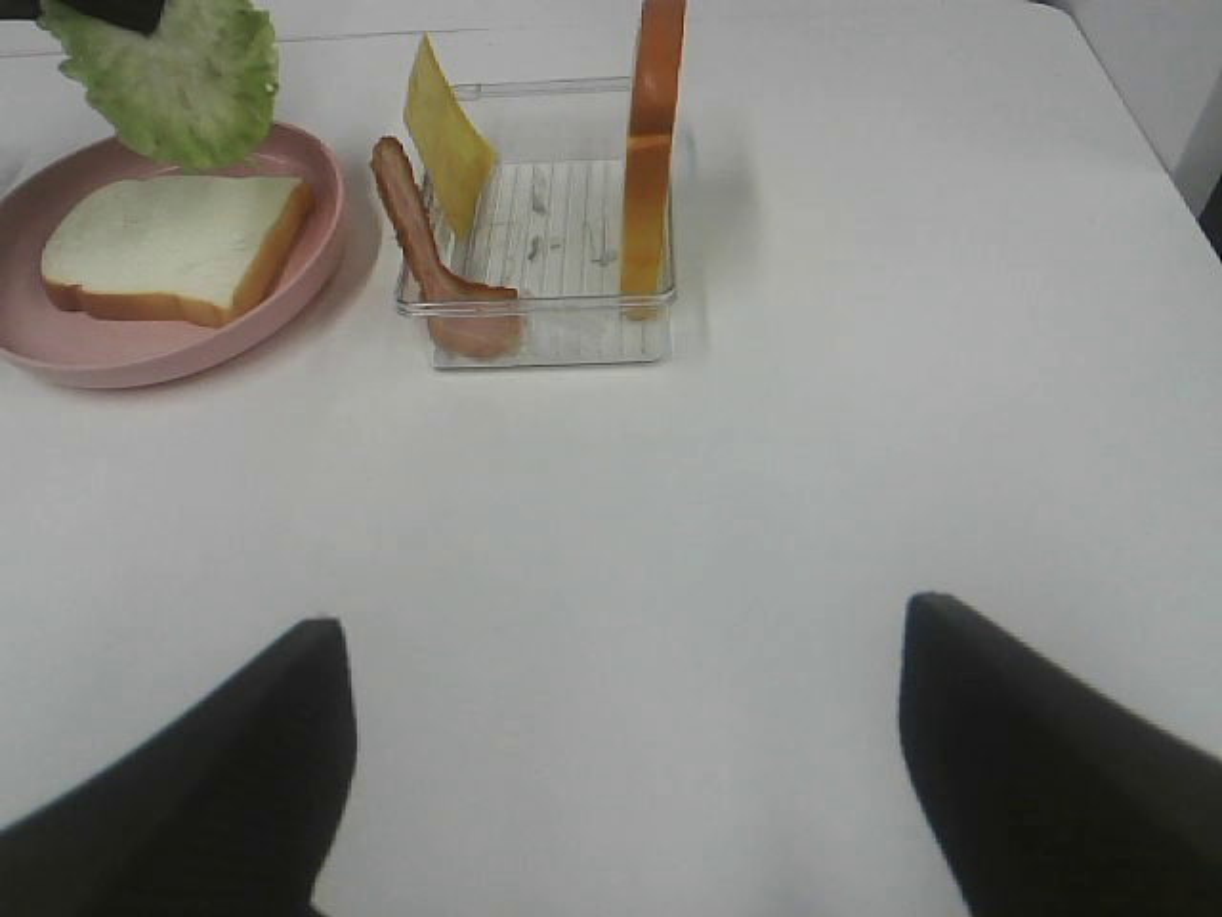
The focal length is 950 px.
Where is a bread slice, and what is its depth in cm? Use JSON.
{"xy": [167, 247], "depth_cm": 51.6}
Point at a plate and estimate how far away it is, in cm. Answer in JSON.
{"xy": [69, 348], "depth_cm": 50.0}
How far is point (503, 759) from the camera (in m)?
0.353
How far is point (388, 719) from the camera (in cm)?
36.6
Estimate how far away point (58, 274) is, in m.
0.508
